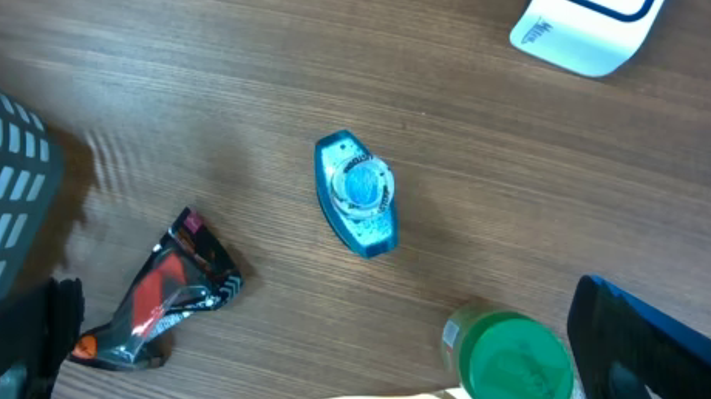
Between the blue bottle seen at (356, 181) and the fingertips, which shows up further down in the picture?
the fingertips
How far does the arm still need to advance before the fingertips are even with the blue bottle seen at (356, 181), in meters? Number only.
0.139
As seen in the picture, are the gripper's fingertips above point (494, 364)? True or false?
true
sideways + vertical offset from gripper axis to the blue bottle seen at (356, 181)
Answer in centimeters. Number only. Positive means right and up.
[1.8, -6.0]
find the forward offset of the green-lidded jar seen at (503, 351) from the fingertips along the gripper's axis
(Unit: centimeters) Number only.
14.9
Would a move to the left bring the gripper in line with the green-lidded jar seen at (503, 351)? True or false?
false
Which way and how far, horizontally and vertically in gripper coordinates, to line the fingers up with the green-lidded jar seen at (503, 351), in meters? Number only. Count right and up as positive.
[0.115, -0.192]
